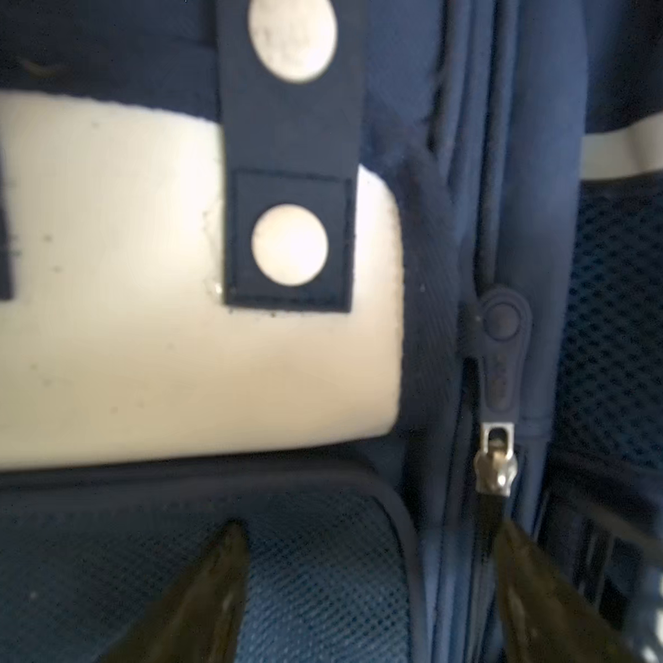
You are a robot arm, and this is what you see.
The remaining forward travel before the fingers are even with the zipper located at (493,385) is 0.02 m.
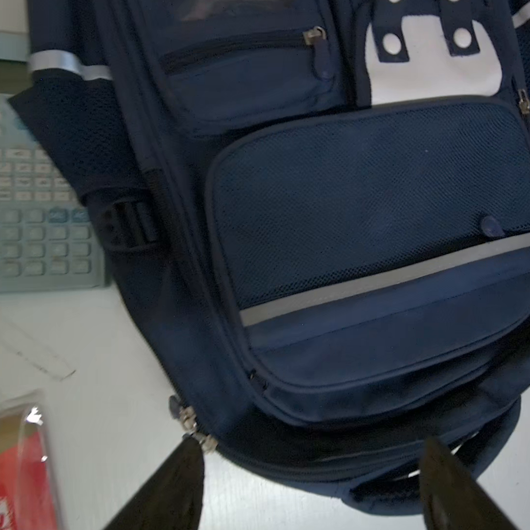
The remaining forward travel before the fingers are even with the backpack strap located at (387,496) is 0.07 m.
